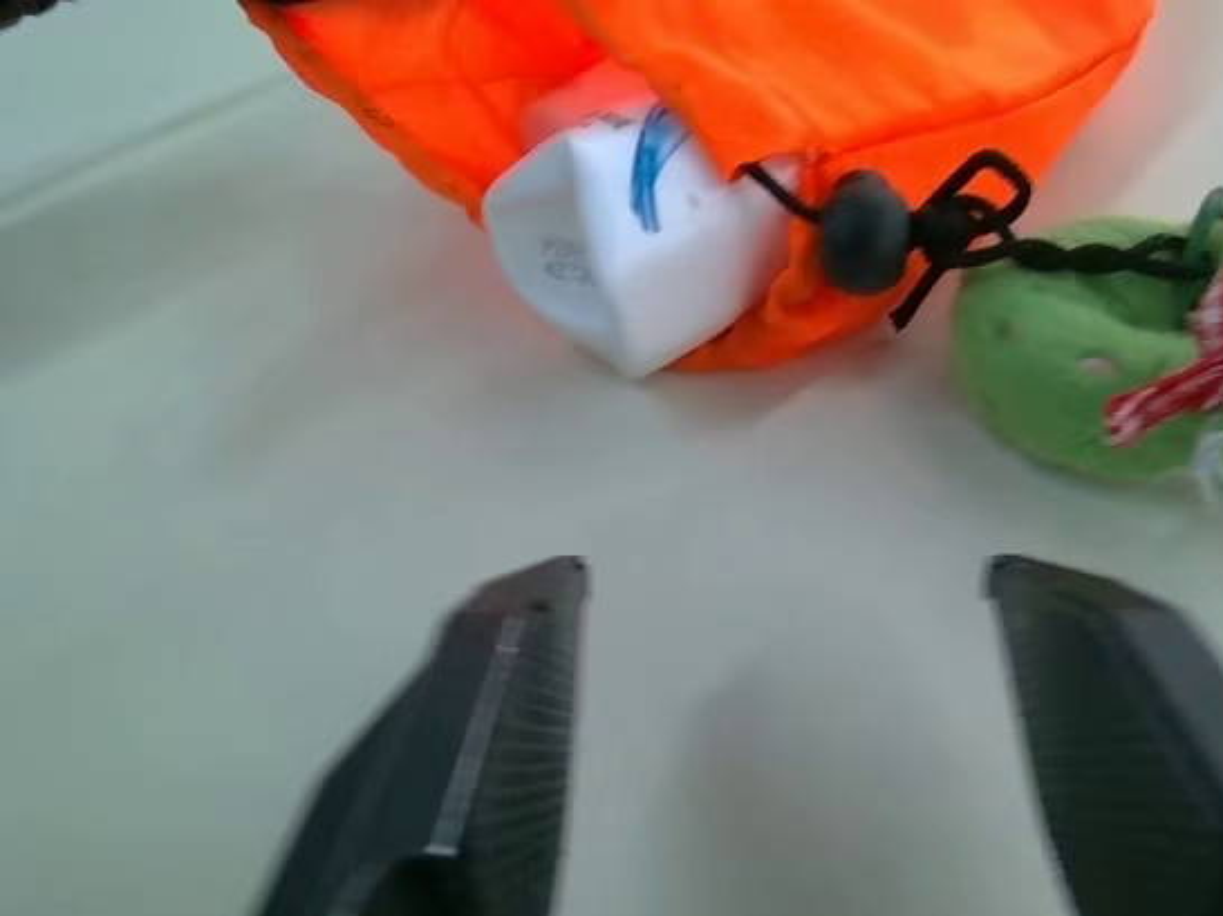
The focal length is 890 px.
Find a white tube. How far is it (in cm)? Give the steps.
Pixel: (617, 236)
Opposite edges: (531, 148), (731, 322)
Apparent size = sqrt((731 - 531)^2 + (322 - 148)^2) = 265 px
True size: about 4.5 cm
Depth = focal length * true size / apparent size = 890 * 4.5 / 265 = 15.1 cm
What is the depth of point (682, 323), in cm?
15.8
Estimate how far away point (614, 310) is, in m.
0.15
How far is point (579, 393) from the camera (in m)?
0.17
